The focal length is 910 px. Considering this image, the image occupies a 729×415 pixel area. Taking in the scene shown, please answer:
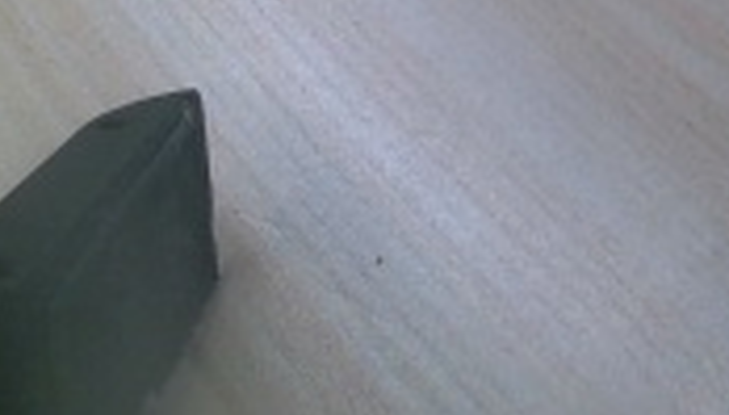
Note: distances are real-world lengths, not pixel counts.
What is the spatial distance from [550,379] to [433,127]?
33mm

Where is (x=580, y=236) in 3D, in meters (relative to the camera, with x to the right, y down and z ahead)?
(0.025, 0.003, 0.106)

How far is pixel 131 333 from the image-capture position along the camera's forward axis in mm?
78

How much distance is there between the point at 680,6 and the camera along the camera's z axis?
4.55 inches

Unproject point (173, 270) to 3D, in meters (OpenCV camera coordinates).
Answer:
(-0.017, 0.005, 0.085)

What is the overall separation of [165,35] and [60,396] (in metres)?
0.066

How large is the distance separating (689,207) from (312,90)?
0.049m

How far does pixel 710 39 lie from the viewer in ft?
0.372

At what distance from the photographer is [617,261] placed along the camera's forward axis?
0.104m

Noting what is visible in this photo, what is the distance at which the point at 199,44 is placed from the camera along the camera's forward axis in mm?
121

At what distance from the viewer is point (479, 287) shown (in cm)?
10.5

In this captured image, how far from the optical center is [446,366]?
10.2 cm

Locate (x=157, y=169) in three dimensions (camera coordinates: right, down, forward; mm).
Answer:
(-17, -3, 80)

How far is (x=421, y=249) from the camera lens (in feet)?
0.354

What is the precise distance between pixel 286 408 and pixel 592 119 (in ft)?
0.161

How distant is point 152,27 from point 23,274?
0.064 metres

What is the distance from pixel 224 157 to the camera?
114 mm

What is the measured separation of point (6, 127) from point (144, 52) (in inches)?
0.74
